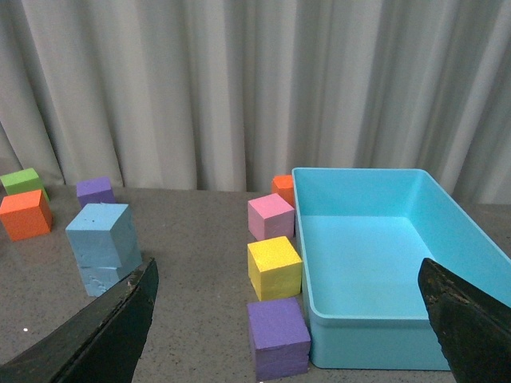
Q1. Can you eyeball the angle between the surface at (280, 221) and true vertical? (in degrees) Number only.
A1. 0

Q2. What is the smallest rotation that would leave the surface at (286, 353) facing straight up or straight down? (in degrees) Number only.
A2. 89

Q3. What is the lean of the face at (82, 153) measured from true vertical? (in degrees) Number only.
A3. 7

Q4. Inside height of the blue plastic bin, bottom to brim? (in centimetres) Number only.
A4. 9.6

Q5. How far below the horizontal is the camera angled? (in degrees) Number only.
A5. 30

